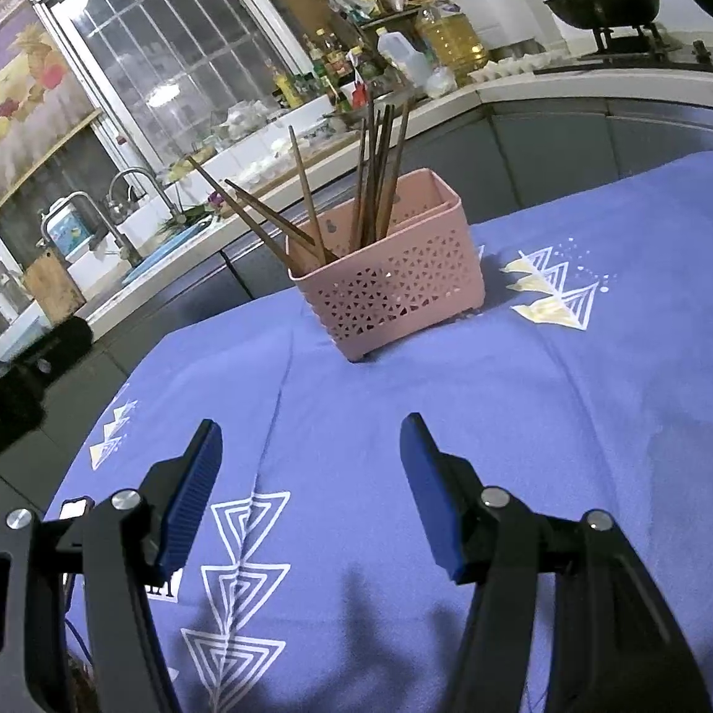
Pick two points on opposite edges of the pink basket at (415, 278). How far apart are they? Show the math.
Real size ≈ 15.5 cm
Opposite edges: (306, 299), (469, 229)
Size in pixels = √((469 − 306)² + (299 − 229)²) = 177 px
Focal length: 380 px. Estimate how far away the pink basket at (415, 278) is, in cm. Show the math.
Depth = focal length × real size ÷ size in pixels = 380 × 15.5 ÷ 177 = 33.3 cm
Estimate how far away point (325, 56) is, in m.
1.143
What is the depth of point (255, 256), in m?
0.830
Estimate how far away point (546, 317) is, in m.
0.280
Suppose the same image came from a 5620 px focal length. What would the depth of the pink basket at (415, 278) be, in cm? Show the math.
Depth = focal length × real size ÷ size in pixels = 5620 × 15.5 ÷ 177 = 492.1 cm
